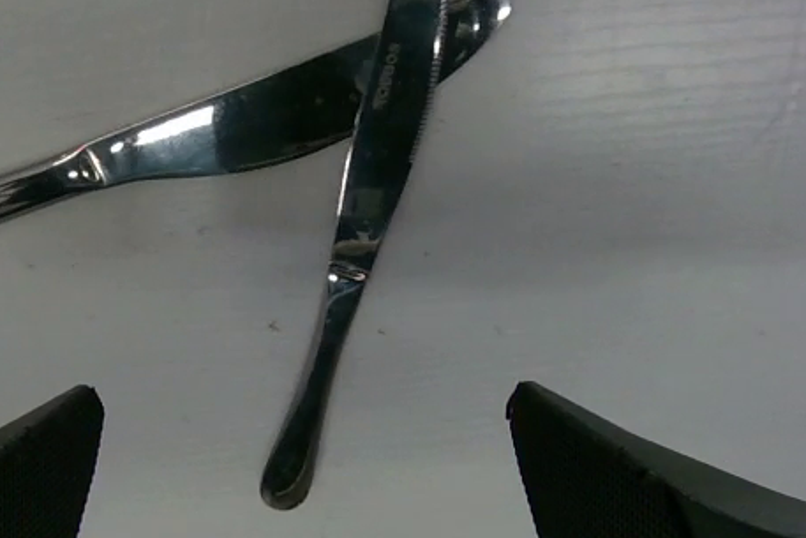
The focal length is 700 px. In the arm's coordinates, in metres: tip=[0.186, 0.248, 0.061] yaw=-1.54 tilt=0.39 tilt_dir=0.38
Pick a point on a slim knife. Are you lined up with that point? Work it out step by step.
Slim knife: pixel (364, 205)
Where the gripper would land: (336, 274)
Gap right in the image ≈ 0.008 m
Gap up in the image ≈ 0.022 m
Image right, in the arm's axes = (cos(yaw), sin(yaw)) = (cos(-1.54), sin(-1.54)) = (0.031, -1.000)
Image up, in the arm's axes = (-sin(yaw), cos(yaw)) = (1.000, 0.031)
Move = gap right × image right + gap up × image up = 0.008 × (0.031, -1.000) + 0.022 × (1.000, 0.031) = (0.022, -0.007) m
Target = tip + move = (0.186, 0.248) + (0.022, -0.007) = (0.208, 0.241) m
Length of the move = √(0.022² + (-0.007)²) = 0.023 m
Lined up (within 0.02 m)? 0.023 ≥ 0.02, so no
